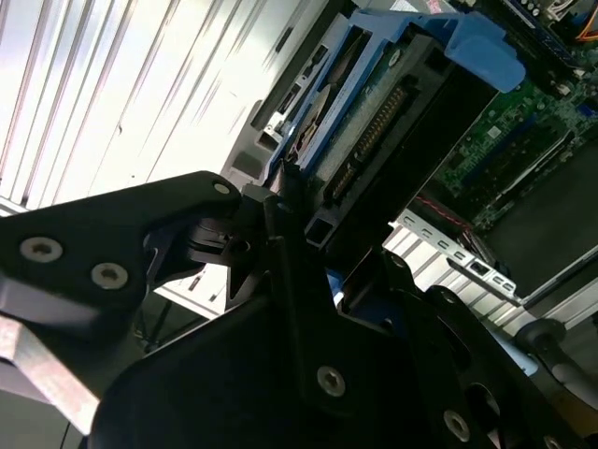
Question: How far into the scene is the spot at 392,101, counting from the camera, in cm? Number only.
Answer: 11.0

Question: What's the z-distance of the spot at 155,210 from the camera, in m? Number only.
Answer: 0.088

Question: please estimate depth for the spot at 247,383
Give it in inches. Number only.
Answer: 2.5

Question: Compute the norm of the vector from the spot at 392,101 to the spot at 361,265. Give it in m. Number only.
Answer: 0.055

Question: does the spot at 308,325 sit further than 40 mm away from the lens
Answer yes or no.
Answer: Yes

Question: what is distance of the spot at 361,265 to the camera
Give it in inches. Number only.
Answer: 5.1

